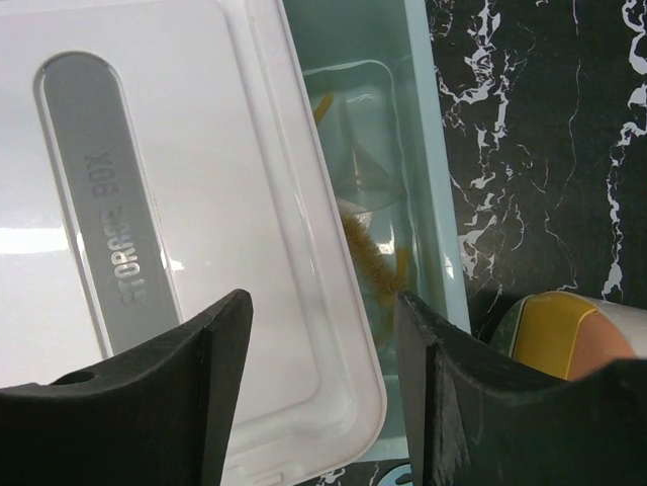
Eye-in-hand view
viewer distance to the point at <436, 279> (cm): 25.6
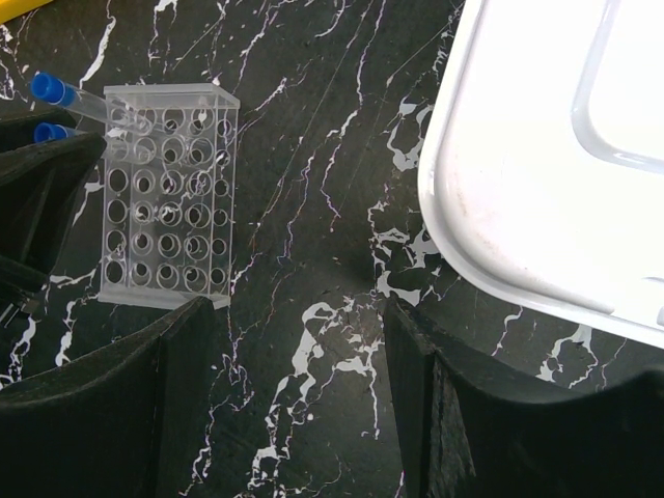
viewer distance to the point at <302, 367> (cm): 28.6
